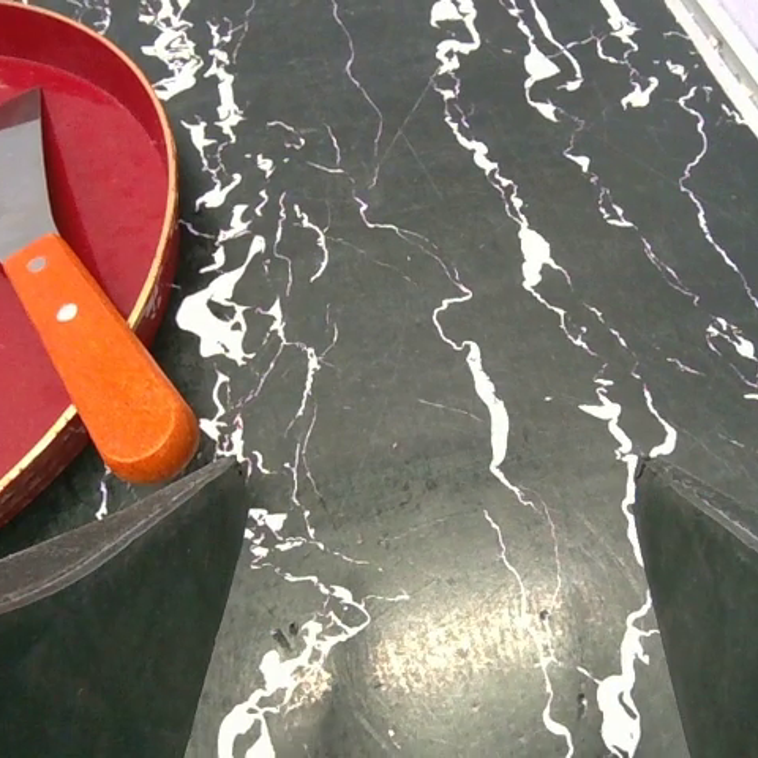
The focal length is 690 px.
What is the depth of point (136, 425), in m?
0.185
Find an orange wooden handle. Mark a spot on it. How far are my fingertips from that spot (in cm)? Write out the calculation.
Where the fingertips would meet: at (410, 467), depth: about 14.9 cm
Orange wooden handle: at (141, 422), depth: about 18.5 cm
Ahead = object depth - fingertip depth = 18.5 - 14.9 = 3.6 cm
Right of the fingertips: about -7.5 cm
Down from the fingertips: about -0.8 cm
Straight-line distance = sqrt(ahead^2 + right^2 + down^2) = sqrt(3.6^2 + (-7.5)^2 + (-0.8)^2) = 8.4 cm
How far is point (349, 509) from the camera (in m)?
0.223
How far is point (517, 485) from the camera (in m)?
0.224
